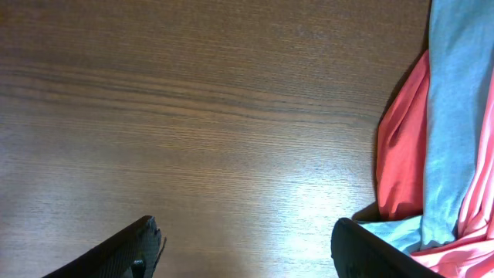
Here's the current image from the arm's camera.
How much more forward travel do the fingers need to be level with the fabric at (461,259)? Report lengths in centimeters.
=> 13.2 cm
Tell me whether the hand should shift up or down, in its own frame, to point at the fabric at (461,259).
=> down
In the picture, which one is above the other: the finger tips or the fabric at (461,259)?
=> the finger tips
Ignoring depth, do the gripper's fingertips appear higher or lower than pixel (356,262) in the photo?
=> higher
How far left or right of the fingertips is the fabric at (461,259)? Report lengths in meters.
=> right 0.248 m
